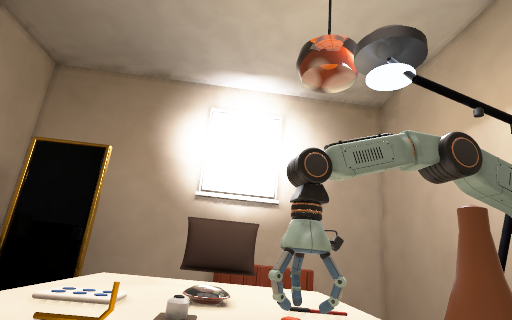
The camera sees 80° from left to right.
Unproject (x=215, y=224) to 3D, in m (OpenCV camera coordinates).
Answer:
(-0.303, 0.483, 2.272)

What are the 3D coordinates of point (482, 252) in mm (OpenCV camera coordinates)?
(195, 80, 262)

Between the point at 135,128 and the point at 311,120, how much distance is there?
2.032 metres

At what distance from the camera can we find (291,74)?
3.281 meters

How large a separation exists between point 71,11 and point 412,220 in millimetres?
3611

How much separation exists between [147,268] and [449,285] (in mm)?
2626

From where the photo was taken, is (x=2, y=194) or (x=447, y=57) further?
(x=2, y=194)

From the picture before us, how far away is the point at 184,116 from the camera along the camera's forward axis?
11.452 feet

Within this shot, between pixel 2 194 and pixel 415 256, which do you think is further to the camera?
pixel 2 194

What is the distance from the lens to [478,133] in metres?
2.166

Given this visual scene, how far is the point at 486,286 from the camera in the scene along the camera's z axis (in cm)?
25.0

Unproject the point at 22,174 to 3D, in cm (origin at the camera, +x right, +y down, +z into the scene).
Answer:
(-176.3, 10.9, 229.0)

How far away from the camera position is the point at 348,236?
10.764ft

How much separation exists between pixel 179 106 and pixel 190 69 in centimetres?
44.3

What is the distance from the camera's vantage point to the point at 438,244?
243.9 cm

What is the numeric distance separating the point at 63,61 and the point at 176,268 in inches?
104.33

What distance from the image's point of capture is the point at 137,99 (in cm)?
349.4

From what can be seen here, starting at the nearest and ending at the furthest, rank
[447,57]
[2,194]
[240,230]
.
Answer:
[240,230]
[447,57]
[2,194]

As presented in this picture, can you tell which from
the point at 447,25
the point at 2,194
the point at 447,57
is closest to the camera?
the point at 447,25

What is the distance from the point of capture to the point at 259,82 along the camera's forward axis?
3494mm

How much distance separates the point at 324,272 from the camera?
10.333 feet

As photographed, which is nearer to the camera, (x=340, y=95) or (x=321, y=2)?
(x=321, y=2)

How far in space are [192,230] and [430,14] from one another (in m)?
2.450
